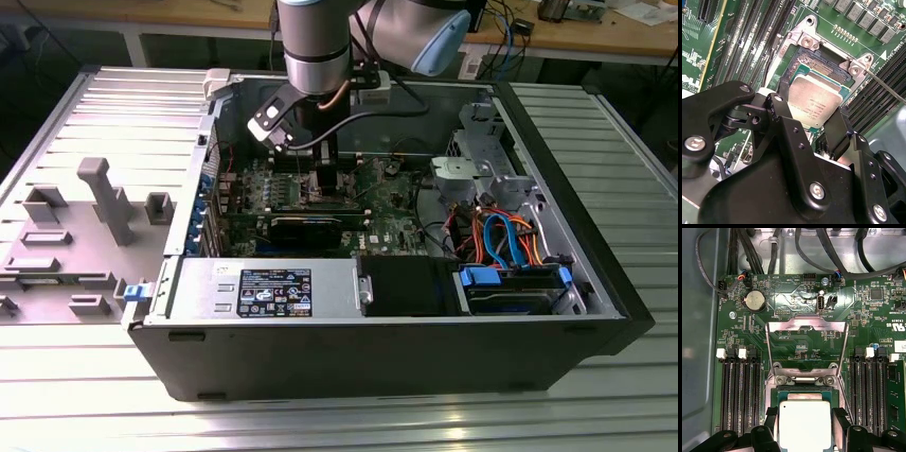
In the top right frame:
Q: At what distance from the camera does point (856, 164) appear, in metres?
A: about 0.094 m
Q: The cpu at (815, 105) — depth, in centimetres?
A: about 14.7 cm
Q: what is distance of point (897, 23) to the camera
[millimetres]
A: about 133 mm
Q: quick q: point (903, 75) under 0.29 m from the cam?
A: yes
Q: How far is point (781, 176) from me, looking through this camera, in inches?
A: about 2.7 in
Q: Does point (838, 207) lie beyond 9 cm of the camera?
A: no
